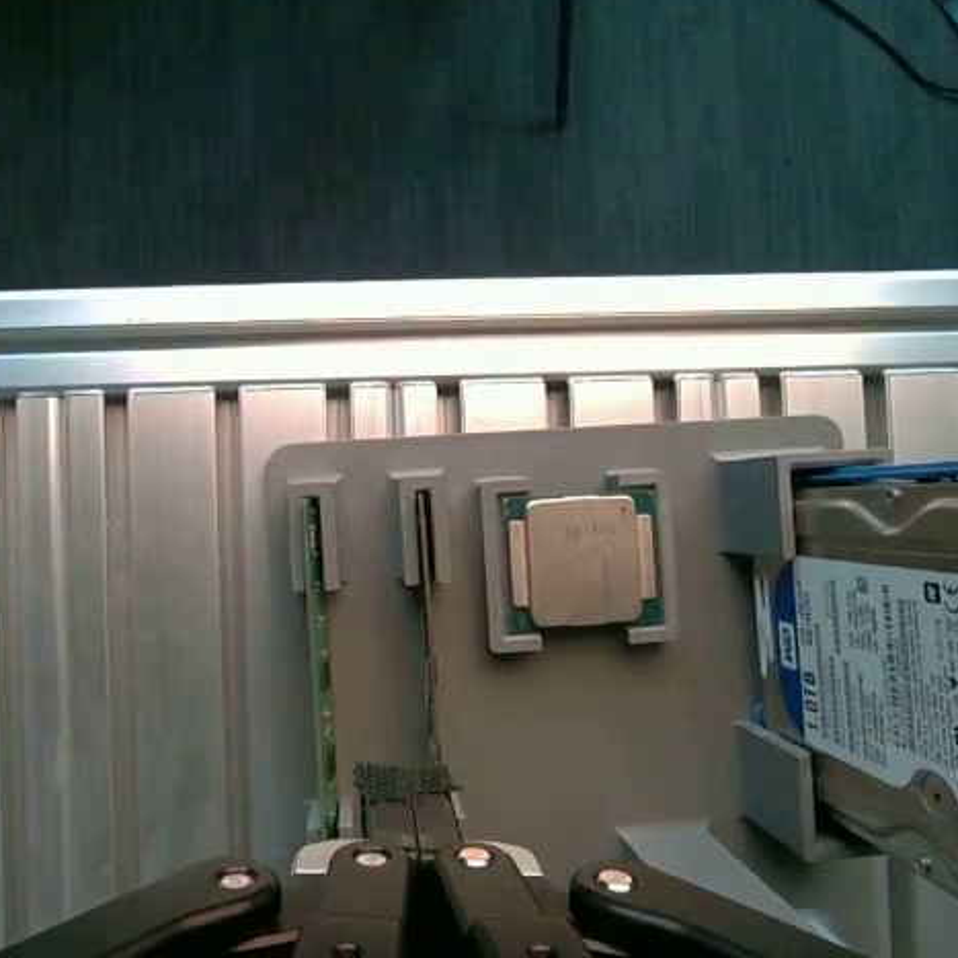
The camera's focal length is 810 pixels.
Q1. Tap the square silver processor chip near 585,579 on its right side, camera view. Does the square silver processor chip near 585,579 end up farther or closer, relative to the hard drive near 895,675?
A1. farther

Q2. If a robot asked for the leftmost of the hard drive near 895,675 and the square silver processor chip near 585,579 picked the hard drive near 895,675, did it make a mistake?
A2. yes

